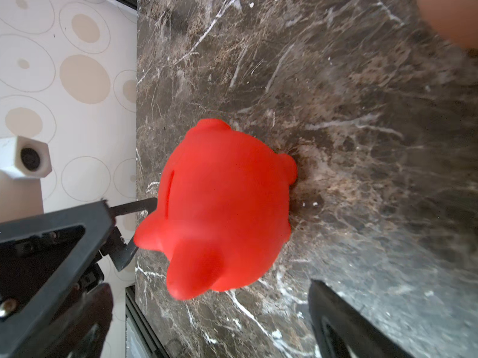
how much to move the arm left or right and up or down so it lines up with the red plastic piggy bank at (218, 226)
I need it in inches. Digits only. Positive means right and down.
0.2, -0.4

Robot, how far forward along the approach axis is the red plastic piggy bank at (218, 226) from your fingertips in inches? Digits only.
1.2

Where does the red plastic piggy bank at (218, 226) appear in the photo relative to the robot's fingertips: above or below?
above

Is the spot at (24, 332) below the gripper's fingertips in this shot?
yes

